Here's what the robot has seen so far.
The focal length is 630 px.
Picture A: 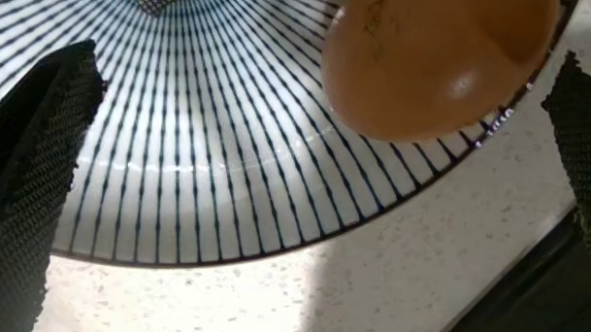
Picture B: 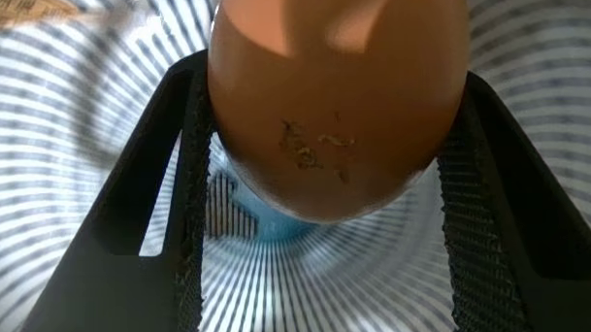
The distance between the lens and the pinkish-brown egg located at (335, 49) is 9.2 centimeters.
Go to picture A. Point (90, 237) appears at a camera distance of 18.1 centimeters.
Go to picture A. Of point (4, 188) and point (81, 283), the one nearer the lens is point (4, 188).
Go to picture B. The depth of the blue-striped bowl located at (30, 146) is 16.0 centimeters.
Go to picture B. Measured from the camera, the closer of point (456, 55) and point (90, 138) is point (456, 55).
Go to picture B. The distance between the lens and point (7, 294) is 17.5 centimeters.
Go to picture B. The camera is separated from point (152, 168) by 9.3 centimeters.
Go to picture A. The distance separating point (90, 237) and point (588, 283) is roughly 19.7 centimeters.
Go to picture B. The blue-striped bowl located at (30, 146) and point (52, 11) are 4.1 centimeters apart.
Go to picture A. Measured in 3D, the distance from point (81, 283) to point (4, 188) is 15.7 centimeters.
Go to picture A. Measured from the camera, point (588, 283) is 26.2 centimeters away.
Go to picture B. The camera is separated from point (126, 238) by 8.3 centimeters.
